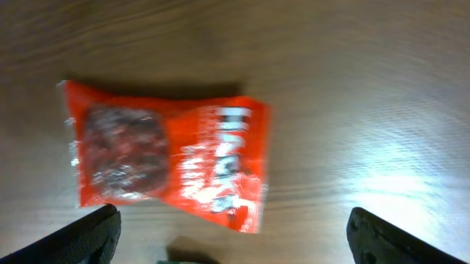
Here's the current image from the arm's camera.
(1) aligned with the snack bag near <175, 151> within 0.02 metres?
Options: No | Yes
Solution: No
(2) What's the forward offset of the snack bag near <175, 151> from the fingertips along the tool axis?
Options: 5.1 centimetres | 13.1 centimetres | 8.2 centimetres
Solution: 8.2 centimetres
